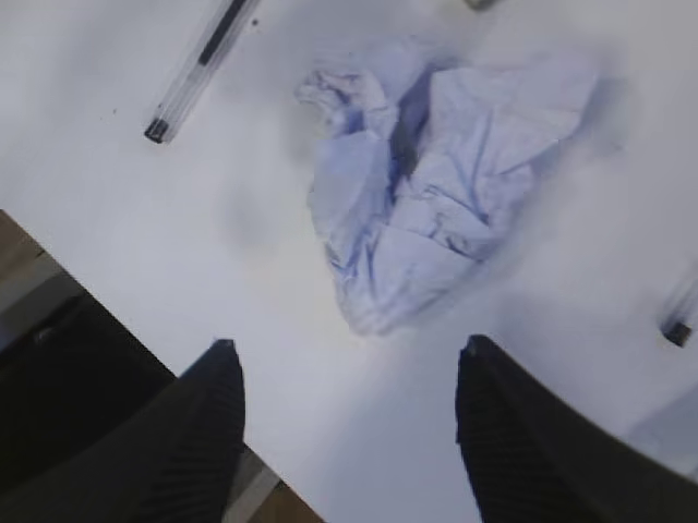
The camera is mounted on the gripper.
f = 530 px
The planar move that aligns the end effector with the pen located at (178, 102) is 71 mm left and 31 mm up.
Counting only the direction the gripper points, the pen located at (178, 102) is ahead of the jaw tips by 144 mm.
